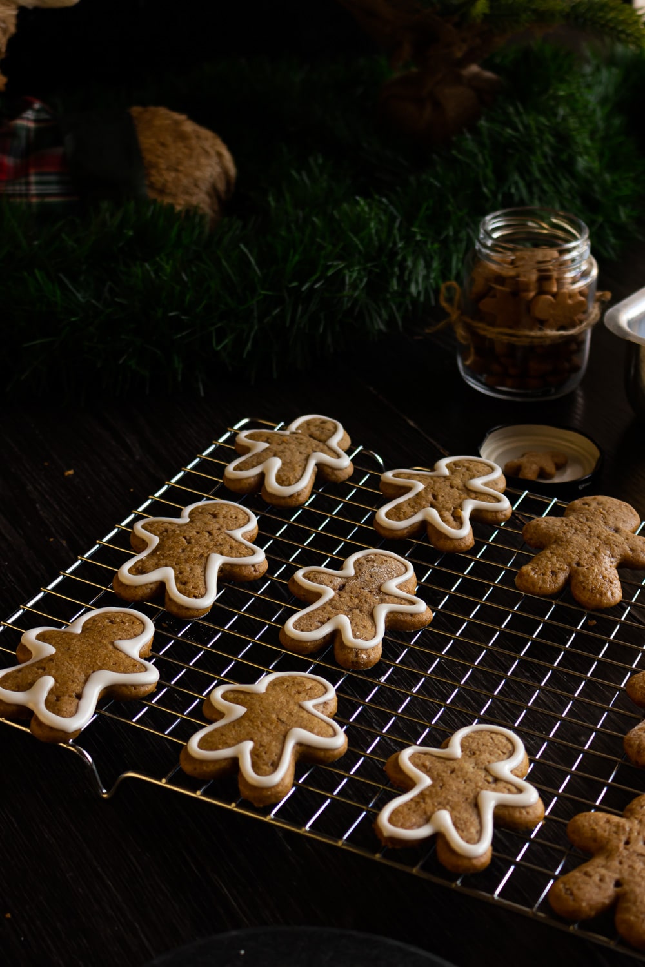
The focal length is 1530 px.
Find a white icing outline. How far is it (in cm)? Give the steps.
Location: (482, 798)
Opposite edges: (380, 829), (523, 759)
Apparent span = sqrt((523 - 380)^2 + (829 - 759)^2) = 159 px
Real span: about 6.5 cm
Distance = focal length * real span / apparent span = 1530 * 6.5 / 159 = 62.5 cm
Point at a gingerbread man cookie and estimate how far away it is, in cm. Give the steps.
Location: (265, 734)
Opposite edges: (182, 767), (335, 705)
Apparent span = sqrt((335 - 182)^2 + (767 - 705)^2) = 165 px
Real span: about 7.0 cm
Distance = focal length * real span / apparent span = 1530 * 7.0 / 165 = 64.9 cm
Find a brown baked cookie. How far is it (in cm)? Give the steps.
Location: (460, 795)
Opposite edges: (377, 831), (528, 766)
Apparent span = sqrt((528 - 377)^2 + (831 - 766)^2) = 164 px
Real span: about 6.8 cm
Distance = focal length * real span / apparent span = 1530 * 6.8 / 164 = 63.4 cm
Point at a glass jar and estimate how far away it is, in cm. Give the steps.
Location: (527, 305)
Opposite edges: (515, 398), (538, 208)
Apparent span = sqrt((538 - 515)^2 + (398 - 208)^2) = 191 px
Real span: about 10.9 cm
Distance = focal length * real span / apparent span = 1530 * 10.9 / 191 = 87.3 cm
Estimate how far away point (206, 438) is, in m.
0.874
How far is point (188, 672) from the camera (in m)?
0.711
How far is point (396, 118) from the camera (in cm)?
105.8
